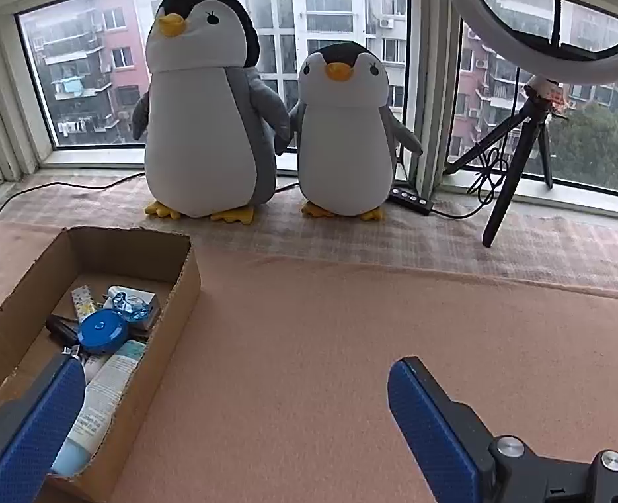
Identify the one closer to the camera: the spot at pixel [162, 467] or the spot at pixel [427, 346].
the spot at pixel [162, 467]
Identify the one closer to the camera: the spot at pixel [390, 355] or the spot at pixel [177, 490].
the spot at pixel [177, 490]
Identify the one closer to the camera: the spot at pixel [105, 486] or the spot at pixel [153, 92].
the spot at pixel [105, 486]
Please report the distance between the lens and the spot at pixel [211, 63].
0.416 m
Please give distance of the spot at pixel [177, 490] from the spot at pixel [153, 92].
0.434 m
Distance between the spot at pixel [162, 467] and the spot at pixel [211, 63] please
0.410 m
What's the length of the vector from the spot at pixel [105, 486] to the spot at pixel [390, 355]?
0.268 m
